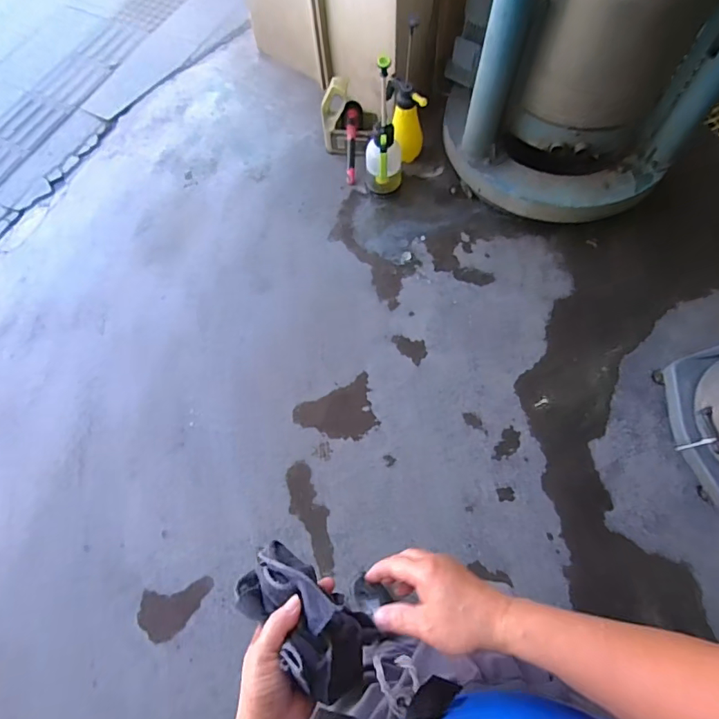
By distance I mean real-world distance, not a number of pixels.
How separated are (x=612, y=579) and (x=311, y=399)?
996mm

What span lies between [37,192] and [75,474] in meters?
1.425

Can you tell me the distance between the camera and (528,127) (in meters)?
1.541

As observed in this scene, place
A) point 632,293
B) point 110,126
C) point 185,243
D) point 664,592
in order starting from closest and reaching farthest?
1. point 664,592
2. point 632,293
3. point 185,243
4. point 110,126

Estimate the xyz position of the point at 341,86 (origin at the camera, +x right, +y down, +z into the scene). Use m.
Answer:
(-0.063, -0.975, 1.677)

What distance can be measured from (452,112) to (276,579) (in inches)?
70.50

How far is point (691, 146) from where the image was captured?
169.9 cm

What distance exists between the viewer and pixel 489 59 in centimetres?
136.4

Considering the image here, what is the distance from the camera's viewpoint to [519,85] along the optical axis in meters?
1.458

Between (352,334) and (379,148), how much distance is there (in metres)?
0.650

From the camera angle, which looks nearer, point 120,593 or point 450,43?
point 120,593

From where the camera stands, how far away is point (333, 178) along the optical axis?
1.859m

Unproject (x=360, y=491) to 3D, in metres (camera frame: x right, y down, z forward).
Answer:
(0.003, 0.394, 1.397)

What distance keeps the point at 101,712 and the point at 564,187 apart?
6.878 ft

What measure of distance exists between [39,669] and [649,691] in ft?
4.963

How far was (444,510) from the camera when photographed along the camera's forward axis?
1.365 meters

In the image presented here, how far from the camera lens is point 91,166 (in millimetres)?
2143

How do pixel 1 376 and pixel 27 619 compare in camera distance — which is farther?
pixel 1 376

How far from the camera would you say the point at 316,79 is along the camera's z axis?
81.27 inches

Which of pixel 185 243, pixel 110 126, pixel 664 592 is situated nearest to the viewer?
pixel 664 592

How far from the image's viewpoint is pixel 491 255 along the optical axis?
1696 mm

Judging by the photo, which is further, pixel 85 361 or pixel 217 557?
pixel 85 361

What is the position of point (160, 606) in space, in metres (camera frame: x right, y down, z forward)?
(-0.555, 0.690, 1.309)
